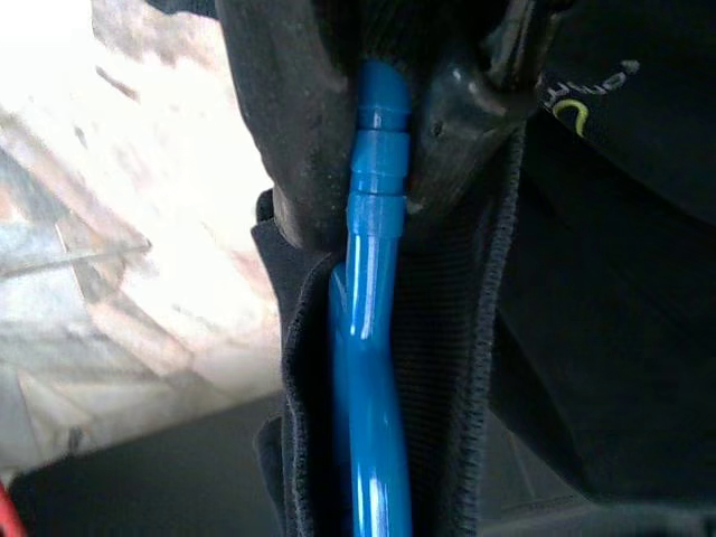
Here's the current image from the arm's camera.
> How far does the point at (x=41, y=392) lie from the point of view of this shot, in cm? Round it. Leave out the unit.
121
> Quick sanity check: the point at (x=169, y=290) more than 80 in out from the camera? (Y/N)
N
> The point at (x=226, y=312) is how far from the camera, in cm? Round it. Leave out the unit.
110
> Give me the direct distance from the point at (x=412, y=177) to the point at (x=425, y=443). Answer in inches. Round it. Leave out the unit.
2
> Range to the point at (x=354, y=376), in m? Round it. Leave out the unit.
0.07
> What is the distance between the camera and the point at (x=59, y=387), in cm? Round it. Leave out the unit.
121
